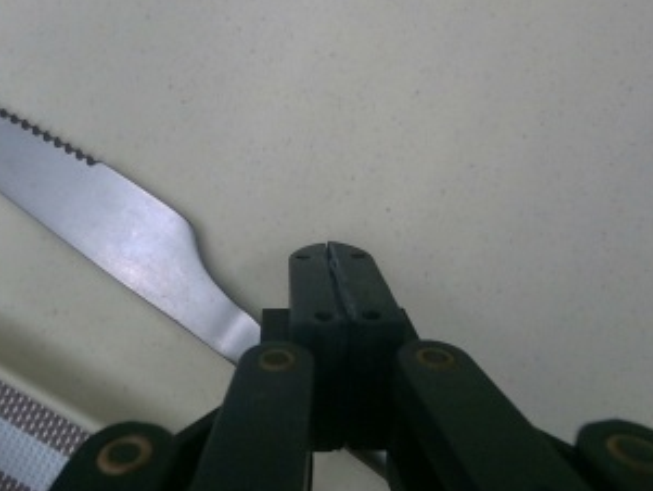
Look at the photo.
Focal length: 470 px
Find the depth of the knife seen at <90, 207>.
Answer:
0.113 metres
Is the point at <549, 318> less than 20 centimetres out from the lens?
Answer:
yep
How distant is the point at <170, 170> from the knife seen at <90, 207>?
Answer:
0.022 metres
